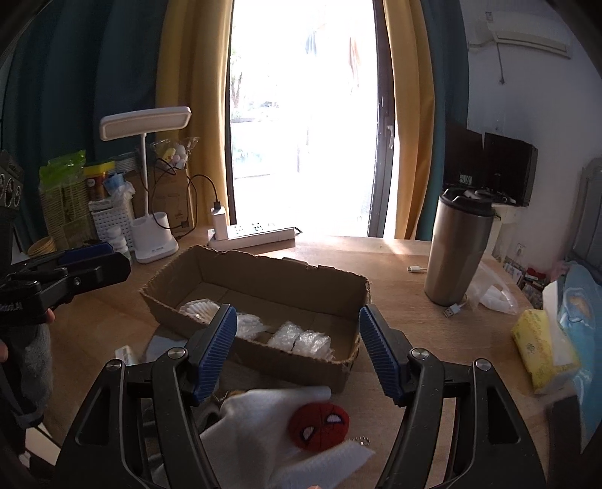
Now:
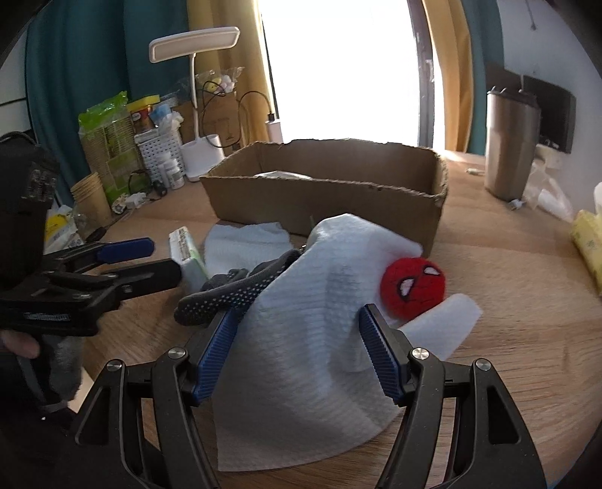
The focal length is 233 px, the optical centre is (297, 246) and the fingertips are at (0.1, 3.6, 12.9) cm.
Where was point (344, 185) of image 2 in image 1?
[259, 346]
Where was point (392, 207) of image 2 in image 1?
[302, 366]
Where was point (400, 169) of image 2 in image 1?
[330, 296]
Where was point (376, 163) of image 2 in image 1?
[307, 287]
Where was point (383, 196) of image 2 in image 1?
[293, 360]
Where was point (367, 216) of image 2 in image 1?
[279, 374]
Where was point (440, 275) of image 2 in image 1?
[342, 421]
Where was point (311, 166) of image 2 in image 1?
[246, 279]
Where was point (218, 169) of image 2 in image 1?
[156, 279]
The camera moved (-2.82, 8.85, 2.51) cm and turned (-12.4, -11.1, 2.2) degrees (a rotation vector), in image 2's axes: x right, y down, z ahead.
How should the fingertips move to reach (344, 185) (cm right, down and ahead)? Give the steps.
Match in image 1: (259, 346)
Lens distortion: too large to triangulate
Depth ≈ 17.0 cm
Right of the camera ≈ 3.5 cm
Down from the camera ≈ -4.6 cm
From the fingertips = (right, down, depth) − fingertips = (3.5, -4.6, 17.0) − (0.1, 3.6, 12.9) = (3.4, -8.2, 4.1) cm
Between the fingers? no
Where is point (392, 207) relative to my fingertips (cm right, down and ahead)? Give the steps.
Match in image 1: (302, 366)
Lens distortion: too large to triangulate
Depth ≈ 16.4 cm
Right of the camera ≈ 7.2 cm
Down from the camera ≈ -3.0 cm
From the fingertips = (right, down, depth) − fingertips = (7.2, -3.0, 16.4) − (0.1, 3.6, 12.9) = (7.1, -6.6, 3.5) cm
Between the fingers? no
